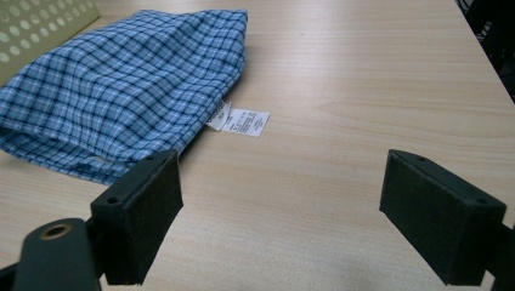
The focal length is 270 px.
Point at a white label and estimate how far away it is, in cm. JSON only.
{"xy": [245, 123], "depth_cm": 19.9}
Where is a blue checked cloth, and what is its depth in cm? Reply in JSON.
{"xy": [112, 101], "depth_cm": 18.0}
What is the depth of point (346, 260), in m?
0.13
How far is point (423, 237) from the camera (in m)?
0.08
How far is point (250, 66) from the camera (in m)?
0.25
